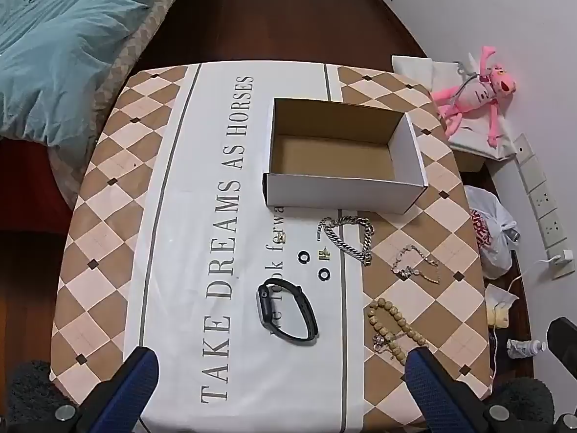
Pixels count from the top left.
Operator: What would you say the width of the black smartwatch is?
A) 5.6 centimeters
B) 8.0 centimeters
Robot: A
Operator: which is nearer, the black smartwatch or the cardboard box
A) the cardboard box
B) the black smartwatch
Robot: B
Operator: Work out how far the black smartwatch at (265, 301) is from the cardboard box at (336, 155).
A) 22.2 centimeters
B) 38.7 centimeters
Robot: A
